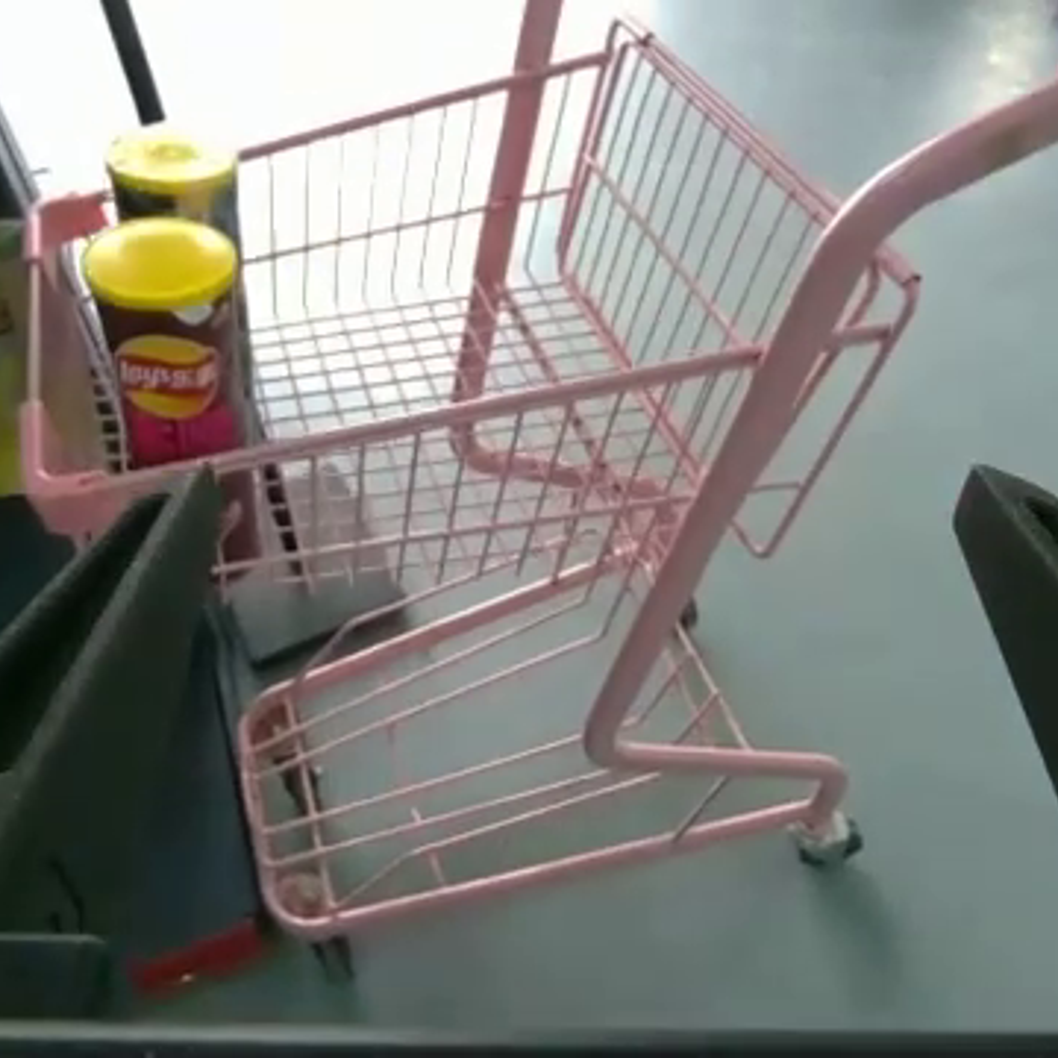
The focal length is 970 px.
From this photo, how wide is the yellow lid seen at <157, 263>?

Best guess: 2.6 in.

How much distance separates the camera from the yellow lid seen at <157, 263>?

The depth is 17.2 in.

